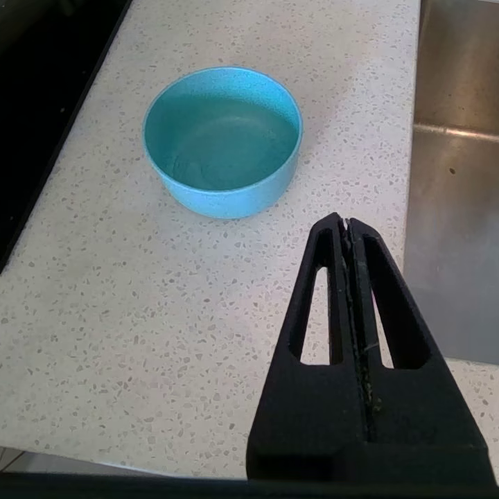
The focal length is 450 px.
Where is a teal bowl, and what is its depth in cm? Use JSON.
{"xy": [222, 122], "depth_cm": 34.9}
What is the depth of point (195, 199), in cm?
29.7
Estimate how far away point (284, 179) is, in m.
0.305
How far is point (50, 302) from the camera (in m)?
0.304
